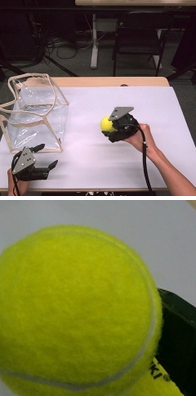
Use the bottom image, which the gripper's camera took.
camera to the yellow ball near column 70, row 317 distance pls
About 0.07 m.

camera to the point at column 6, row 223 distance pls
About 0.24 m.

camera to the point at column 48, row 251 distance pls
About 0.07 m.

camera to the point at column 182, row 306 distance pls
About 0.09 m.

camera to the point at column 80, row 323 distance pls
About 0.07 m.

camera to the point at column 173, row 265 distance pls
About 0.30 m.

